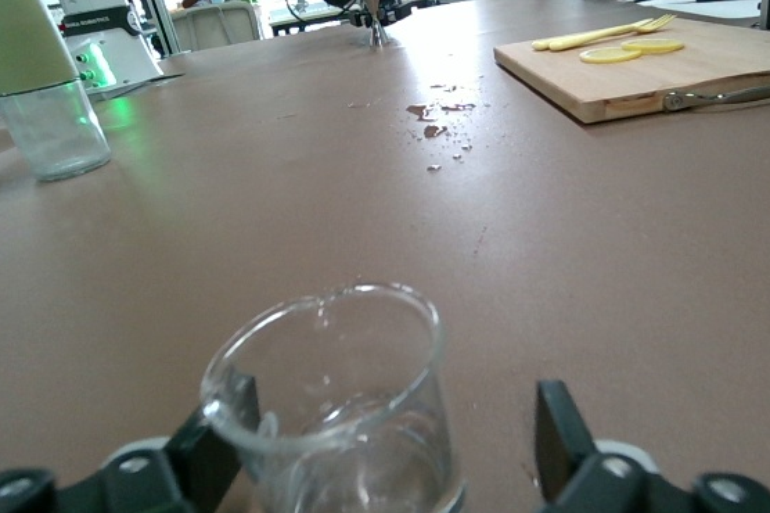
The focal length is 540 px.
(1) How far is the wooden cutting board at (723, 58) from where the fingertips are? A rough figure will do.
Solution: About 0.42 m
